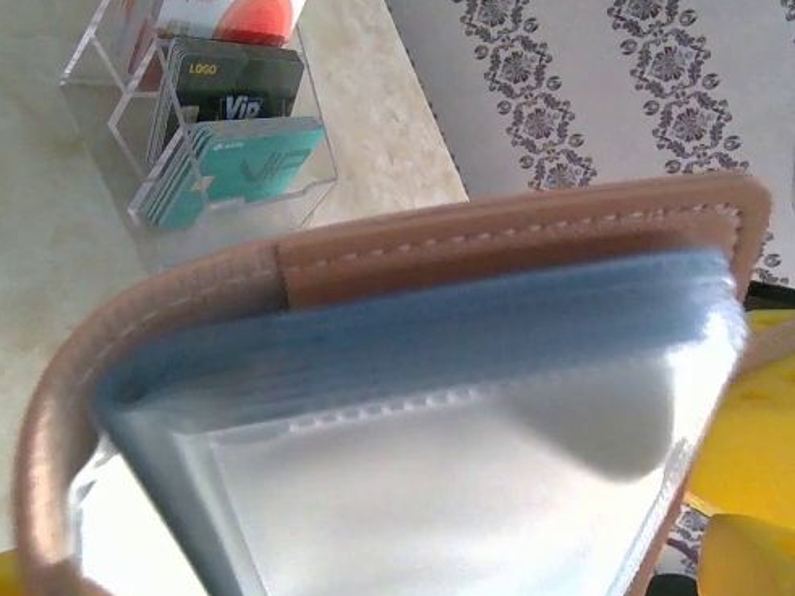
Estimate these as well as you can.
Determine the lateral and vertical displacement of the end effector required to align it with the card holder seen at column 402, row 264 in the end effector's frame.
0 centimeters to the left; 5 centimeters up
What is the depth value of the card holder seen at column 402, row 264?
6 centimeters
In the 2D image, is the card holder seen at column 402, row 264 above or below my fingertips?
above
